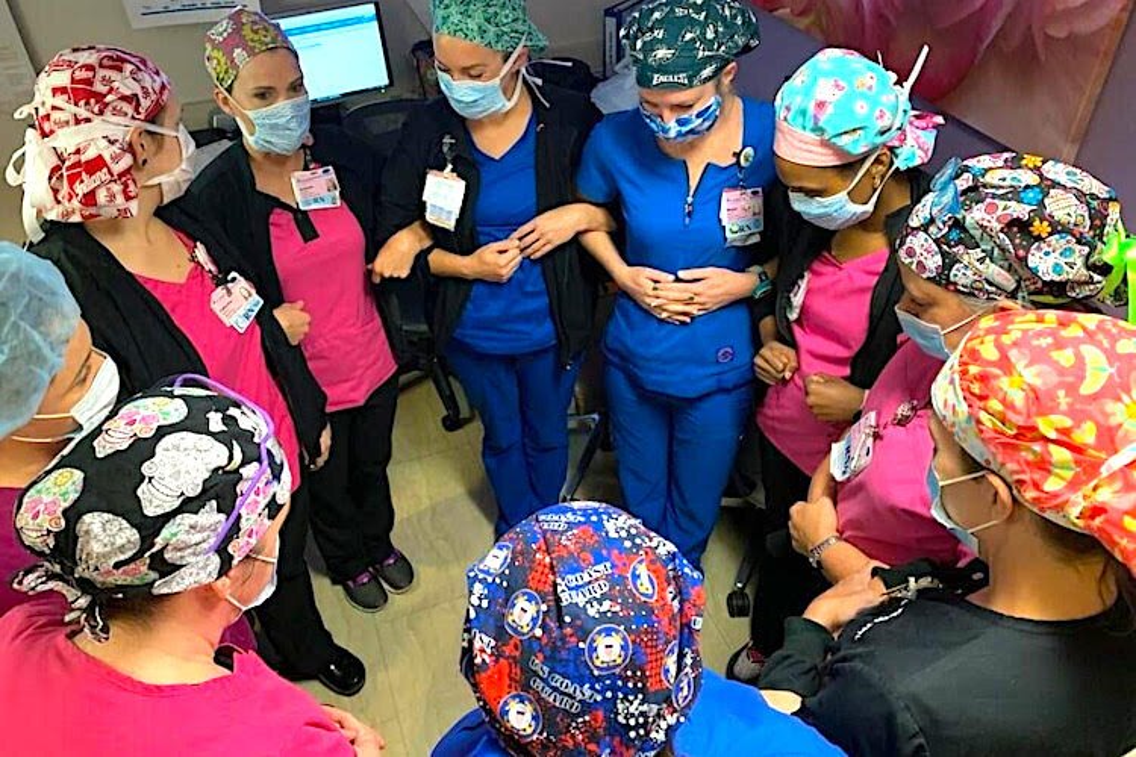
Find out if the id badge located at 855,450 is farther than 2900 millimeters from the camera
nope
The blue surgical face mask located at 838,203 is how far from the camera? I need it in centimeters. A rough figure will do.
Roughly 159 centimeters from the viewpoint.
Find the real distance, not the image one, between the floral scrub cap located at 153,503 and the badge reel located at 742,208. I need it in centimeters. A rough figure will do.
~97 centimeters
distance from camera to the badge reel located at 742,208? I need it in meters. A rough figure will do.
Maybe 1.78 meters.
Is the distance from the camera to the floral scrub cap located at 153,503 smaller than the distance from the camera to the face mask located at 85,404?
yep
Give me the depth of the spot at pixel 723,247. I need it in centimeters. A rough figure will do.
It's about 182 centimeters away.
